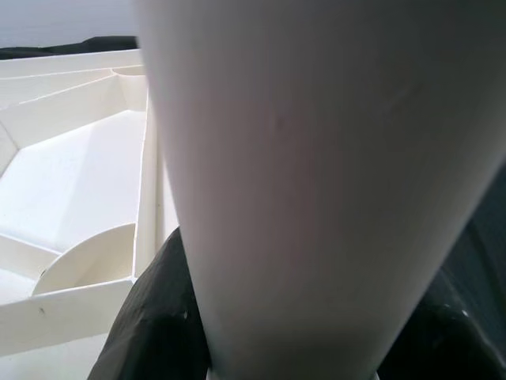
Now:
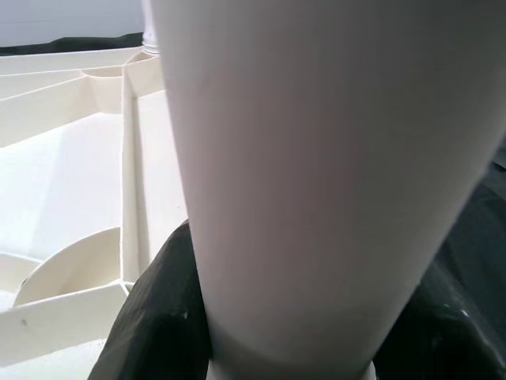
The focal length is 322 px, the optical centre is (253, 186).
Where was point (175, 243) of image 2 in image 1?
on the gripper
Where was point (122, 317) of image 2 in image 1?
on the gripper
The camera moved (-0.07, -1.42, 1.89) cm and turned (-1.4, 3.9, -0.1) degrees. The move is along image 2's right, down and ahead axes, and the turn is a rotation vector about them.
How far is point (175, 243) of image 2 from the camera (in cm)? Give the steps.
In image 1: it moves with the camera, so can't triangulate
Depth by eye ≈ 6.7 cm
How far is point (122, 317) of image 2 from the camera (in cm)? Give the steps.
In image 1: it moves with the camera, so can't triangulate
Depth by eye ≈ 5.7 cm
